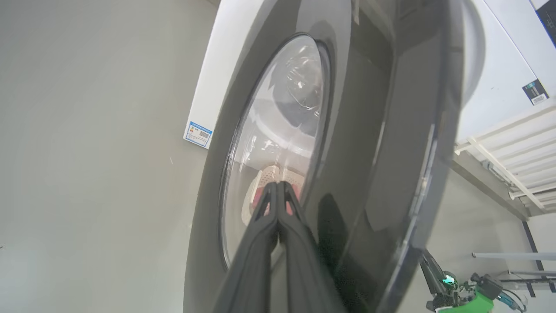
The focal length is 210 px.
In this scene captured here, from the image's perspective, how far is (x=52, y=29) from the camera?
57.2 centimetres

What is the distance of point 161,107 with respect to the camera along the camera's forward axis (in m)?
0.689

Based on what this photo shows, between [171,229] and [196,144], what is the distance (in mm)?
287

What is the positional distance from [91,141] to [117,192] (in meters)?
0.156

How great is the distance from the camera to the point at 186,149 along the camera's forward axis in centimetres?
69.2

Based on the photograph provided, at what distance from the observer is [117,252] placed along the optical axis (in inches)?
20.04

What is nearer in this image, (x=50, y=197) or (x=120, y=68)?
(x=50, y=197)

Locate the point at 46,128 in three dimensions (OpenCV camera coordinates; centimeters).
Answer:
(-59.4, -9.5, 50.5)

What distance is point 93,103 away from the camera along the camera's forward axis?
58.1 centimetres

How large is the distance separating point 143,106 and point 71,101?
0.588ft

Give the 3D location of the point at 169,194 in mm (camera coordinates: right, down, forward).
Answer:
(-323, 88, 622)

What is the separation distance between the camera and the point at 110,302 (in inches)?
18.35

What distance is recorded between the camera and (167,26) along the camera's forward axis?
2.631 ft

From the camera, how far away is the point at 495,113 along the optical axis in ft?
1.401

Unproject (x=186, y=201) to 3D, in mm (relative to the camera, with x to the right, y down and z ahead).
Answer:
(-280, 109, 644)

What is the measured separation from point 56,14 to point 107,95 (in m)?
0.313

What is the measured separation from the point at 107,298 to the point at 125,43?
0.767 metres

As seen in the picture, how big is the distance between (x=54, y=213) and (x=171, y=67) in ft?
1.885

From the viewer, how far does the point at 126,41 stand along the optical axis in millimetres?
686

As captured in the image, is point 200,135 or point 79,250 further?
point 200,135
